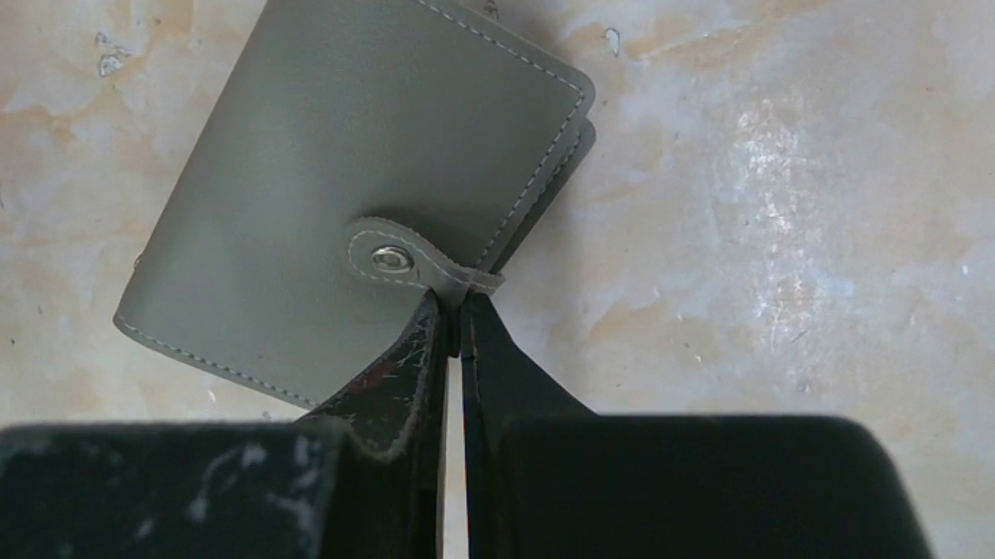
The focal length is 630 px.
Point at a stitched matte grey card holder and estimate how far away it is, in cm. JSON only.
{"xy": [394, 140], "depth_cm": 13.4}
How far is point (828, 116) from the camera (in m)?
0.141
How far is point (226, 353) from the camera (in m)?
0.150
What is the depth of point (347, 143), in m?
0.135
